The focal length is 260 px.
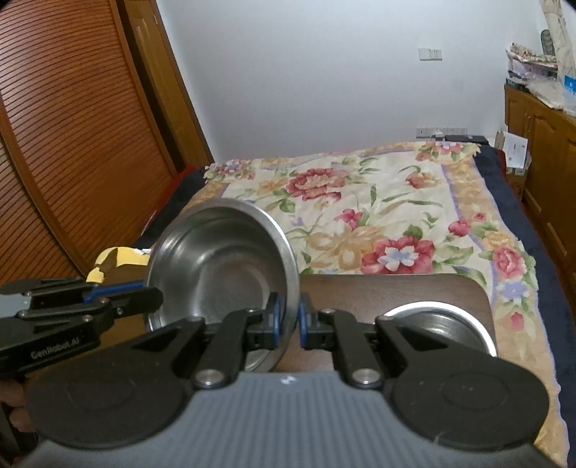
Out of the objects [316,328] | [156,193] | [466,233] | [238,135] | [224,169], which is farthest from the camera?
[238,135]

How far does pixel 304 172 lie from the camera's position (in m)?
1.19

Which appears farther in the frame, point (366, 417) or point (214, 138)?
point (214, 138)

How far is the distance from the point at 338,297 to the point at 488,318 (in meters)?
0.18

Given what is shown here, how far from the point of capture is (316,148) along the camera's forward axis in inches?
79.49

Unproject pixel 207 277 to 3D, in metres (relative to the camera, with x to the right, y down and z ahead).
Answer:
(-0.060, 0.030, 0.184)

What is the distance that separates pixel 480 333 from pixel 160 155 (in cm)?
135.1

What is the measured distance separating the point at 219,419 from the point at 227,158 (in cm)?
244.5

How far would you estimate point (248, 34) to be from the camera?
1.51 metres

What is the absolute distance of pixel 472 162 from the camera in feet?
2.92

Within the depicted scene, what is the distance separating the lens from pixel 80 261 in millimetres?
750

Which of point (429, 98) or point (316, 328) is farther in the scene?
point (429, 98)

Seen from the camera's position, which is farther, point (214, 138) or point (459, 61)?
point (214, 138)

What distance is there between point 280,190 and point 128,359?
1.07 m

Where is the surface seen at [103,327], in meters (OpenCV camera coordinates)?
(-0.115, 0.057, 0.128)

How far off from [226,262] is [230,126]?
2.17 meters

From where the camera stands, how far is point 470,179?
823 millimetres

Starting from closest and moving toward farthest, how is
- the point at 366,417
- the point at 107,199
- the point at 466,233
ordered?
the point at 366,417, the point at 466,233, the point at 107,199

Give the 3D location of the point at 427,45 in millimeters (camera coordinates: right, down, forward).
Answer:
(910, -1257, 1244)

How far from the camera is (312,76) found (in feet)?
5.39

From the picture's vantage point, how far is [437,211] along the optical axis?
2.475 ft

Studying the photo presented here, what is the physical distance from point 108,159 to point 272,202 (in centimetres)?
71.6

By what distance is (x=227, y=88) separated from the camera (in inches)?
72.95
